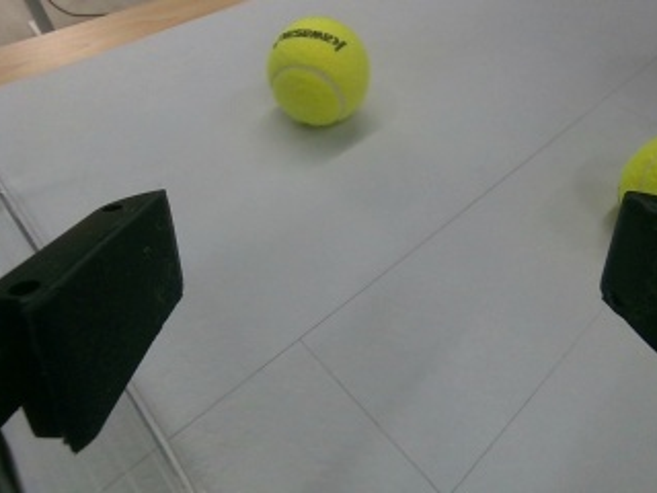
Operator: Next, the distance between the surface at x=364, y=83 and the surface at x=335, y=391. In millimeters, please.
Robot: Approximately 189 millimeters
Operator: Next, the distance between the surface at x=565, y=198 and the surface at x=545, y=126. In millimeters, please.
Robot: Approximately 72 millimeters
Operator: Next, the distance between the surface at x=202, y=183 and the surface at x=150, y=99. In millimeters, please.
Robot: Approximately 99 millimeters
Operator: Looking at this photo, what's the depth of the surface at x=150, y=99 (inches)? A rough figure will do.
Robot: Approximately 13 inches
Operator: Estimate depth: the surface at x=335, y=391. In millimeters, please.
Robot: Approximately 197 millimeters
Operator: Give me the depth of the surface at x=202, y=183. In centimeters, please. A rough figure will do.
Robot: Approximately 27 centimeters
